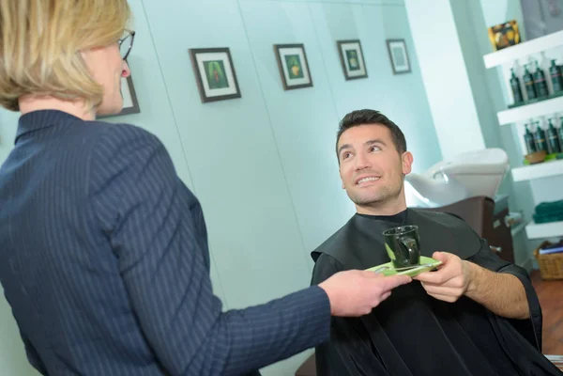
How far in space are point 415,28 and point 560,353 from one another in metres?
2.79

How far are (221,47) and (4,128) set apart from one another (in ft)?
4.52

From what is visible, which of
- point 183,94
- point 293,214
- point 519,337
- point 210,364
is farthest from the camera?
point 293,214

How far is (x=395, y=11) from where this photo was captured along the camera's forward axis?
5098mm

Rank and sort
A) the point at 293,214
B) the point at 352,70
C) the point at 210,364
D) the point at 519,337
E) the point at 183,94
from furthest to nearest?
the point at 352,70
the point at 293,214
the point at 183,94
the point at 519,337
the point at 210,364

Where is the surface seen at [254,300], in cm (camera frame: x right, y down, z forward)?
(-15, 64, 328)

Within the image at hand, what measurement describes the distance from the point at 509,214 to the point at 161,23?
319 cm

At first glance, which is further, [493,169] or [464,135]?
[464,135]

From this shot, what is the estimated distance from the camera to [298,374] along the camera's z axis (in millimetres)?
3197

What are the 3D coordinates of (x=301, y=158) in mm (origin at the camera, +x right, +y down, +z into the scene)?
(134, -196, 3830)

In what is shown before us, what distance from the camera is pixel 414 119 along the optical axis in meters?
5.05

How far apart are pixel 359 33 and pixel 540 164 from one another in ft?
5.57

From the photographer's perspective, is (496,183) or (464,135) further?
(464,135)

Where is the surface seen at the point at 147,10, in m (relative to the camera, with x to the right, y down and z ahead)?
(-0.69, -0.92, 2.99)

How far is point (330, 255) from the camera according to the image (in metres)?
1.98

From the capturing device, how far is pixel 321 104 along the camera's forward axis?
4.07 m

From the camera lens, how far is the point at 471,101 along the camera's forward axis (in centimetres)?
473

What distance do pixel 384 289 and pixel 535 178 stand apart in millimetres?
3690

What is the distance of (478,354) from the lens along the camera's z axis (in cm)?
190

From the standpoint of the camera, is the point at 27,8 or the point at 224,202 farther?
the point at 224,202

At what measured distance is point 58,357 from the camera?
1009mm

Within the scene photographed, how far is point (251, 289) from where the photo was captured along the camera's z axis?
10.7 feet

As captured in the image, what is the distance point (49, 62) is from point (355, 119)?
1577mm
